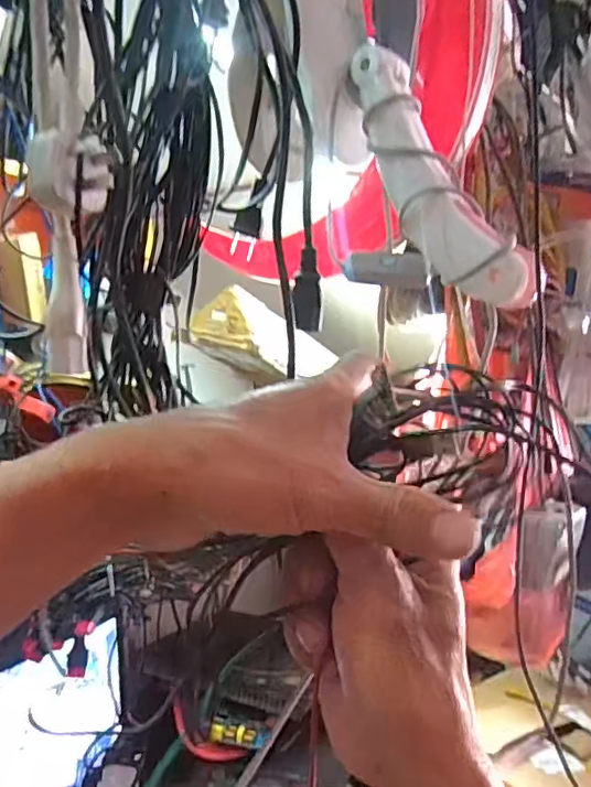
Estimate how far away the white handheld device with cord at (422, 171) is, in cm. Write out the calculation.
Opposite edges: (355, 54), (522, 309)
Physical size ≈ 19.4 cm
Size in pixels = √((522 - 355)² + (309 - 54)²) = 305 px
Focal length ≈ 620 px
Distance from the camera = focal length · physical size / size in pixels = 620 · 19.4 / 305 = 39.4 cm
